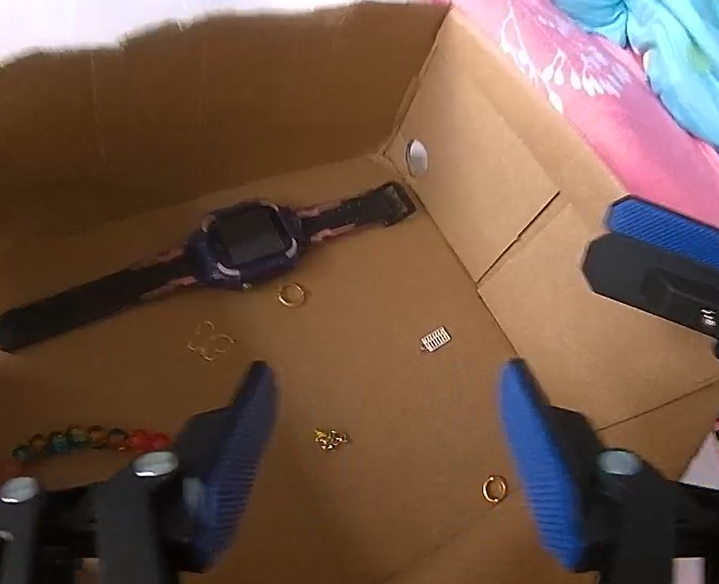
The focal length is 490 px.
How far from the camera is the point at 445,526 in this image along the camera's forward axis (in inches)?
8.03

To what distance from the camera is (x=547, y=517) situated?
0.257ft

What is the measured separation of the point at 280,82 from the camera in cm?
20.9

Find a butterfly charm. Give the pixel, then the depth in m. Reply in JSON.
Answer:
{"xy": [212, 341], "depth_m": 0.218}

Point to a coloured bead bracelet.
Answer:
(85, 440)

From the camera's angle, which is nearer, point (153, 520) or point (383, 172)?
point (153, 520)

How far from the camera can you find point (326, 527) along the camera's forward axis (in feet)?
0.62

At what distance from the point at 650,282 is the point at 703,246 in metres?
0.04

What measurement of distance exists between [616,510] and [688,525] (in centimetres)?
1.5

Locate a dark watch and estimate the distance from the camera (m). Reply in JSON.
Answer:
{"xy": [228, 254], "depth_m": 0.226}

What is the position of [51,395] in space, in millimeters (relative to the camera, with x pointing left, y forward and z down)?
(136, 182, 48)

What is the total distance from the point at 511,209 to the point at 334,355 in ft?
0.37

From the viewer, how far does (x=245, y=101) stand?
8.24 inches

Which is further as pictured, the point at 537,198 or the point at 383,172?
the point at 383,172

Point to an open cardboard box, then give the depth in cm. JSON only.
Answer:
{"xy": [196, 103], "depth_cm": 19.4}

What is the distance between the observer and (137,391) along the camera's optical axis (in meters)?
0.20

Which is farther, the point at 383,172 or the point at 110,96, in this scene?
the point at 383,172

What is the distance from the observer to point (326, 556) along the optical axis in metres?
0.18

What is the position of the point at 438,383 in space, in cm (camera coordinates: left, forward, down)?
(-3.9, 23.9, 4.6)

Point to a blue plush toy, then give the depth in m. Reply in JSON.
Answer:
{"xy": [664, 8], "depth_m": 0.379}

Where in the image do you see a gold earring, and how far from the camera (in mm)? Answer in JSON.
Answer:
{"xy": [331, 438], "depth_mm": 212}

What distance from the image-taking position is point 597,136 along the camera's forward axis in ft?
1.19

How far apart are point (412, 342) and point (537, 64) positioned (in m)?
0.30
